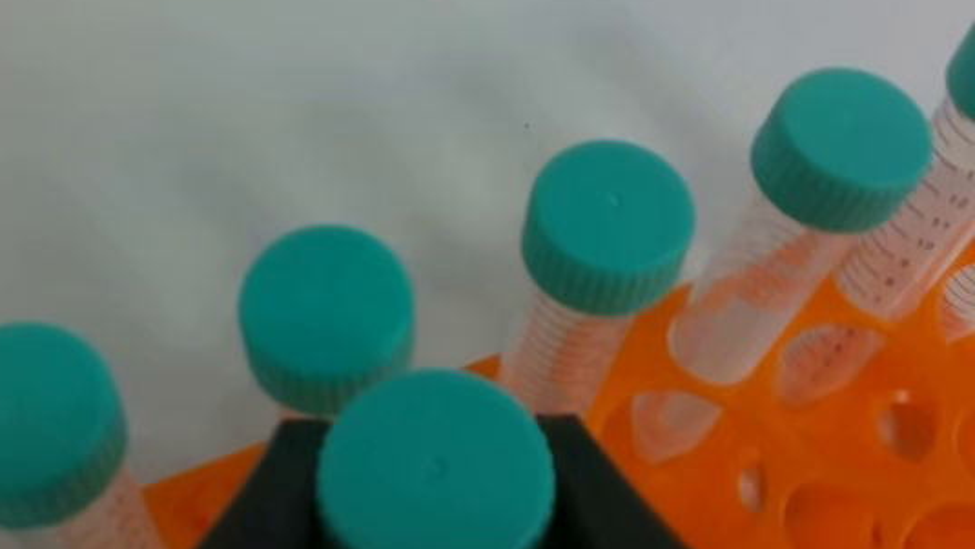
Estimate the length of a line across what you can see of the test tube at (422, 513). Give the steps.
Actual size ≈ 1.9 cm
Edge pixels: (318, 513), (553, 513)
Apparent size = 553 − 318 = 235 px
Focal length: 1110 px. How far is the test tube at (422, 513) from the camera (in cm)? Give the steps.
Depth = focal length × actual size ÷ apparent size = 1110 × 1.9 ÷ 235 = 9.0 cm
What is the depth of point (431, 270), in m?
0.277
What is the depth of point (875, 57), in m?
0.313
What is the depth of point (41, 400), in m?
0.116
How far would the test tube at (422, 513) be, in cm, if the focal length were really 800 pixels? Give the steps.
Depth = focal length × actual size ÷ apparent size = 800 × 1.9 ÷ 235 = 6.5 cm
